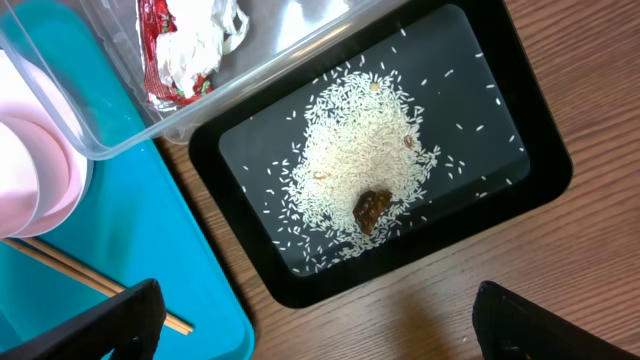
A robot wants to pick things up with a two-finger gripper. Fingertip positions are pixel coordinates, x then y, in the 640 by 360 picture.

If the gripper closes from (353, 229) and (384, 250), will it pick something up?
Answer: No

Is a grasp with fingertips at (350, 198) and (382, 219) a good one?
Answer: Yes

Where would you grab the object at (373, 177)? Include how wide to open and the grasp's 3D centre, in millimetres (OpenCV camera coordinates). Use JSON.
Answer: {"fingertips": [[345, 235], [400, 175]], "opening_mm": 77, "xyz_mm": [51, 26, 302]}

